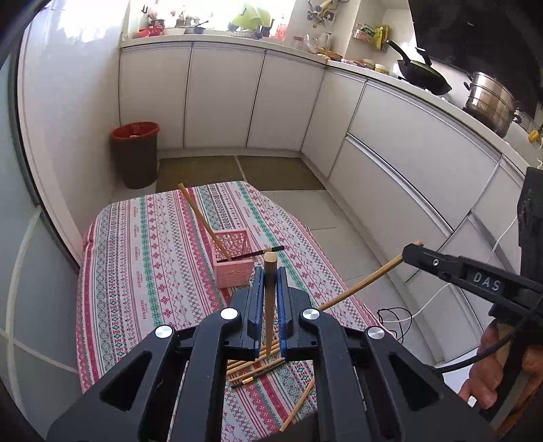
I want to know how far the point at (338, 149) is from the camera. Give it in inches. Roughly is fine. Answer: about 42 inches
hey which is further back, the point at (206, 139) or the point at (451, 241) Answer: the point at (206, 139)
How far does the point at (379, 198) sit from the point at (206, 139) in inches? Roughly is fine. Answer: about 40 inches
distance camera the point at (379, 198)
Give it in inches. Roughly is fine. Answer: about 34 inches
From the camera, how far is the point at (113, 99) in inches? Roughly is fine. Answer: about 27 inches
